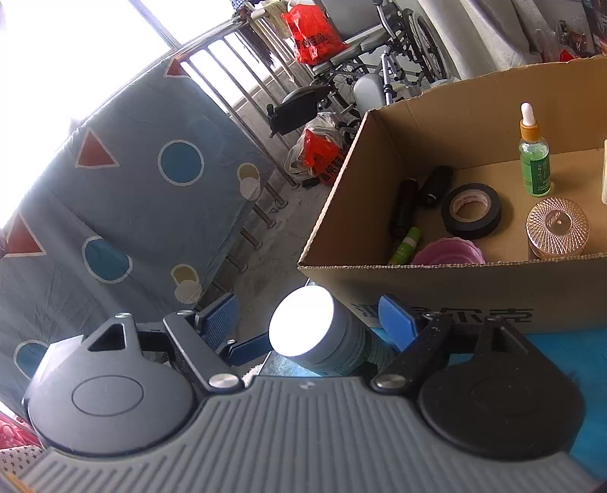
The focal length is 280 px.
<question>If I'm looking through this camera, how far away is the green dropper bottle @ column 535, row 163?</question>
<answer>20.0 cm</answer>
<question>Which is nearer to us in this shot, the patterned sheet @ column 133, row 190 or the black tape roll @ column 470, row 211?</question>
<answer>the black tape roll</answer>
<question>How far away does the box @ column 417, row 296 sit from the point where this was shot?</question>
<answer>17.4 cm</answer>
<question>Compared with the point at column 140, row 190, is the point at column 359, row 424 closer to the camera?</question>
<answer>yes</answer>
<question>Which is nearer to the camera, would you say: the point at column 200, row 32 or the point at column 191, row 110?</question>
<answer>the point at column 191, row 110</answer>
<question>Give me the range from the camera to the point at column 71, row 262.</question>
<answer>81.5 cm</answer>
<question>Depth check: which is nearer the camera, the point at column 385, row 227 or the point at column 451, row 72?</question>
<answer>the point at column 385, row 227</answer>
